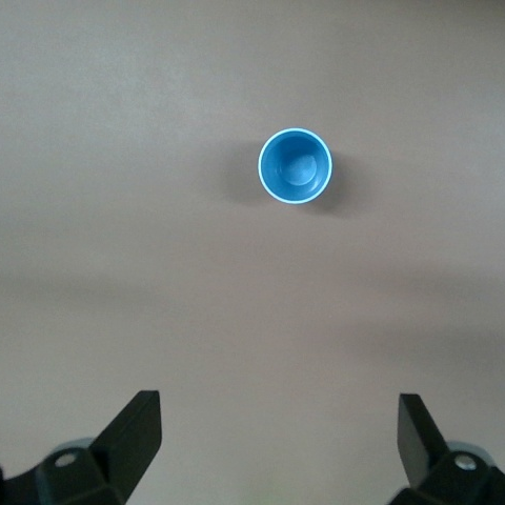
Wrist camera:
Prompt: Please report the distance between the fingertips and the cup.
[1] 812 millimeters
[2] 413 millimeters
[3] 1593 millimeters
Response: 2

